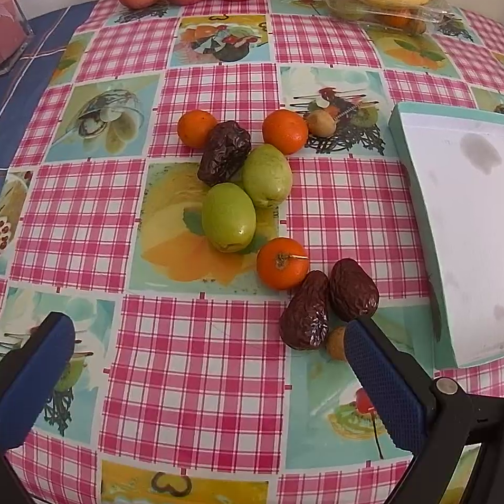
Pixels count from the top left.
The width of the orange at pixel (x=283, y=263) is 3.6cm.
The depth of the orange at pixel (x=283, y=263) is 20.4cm.
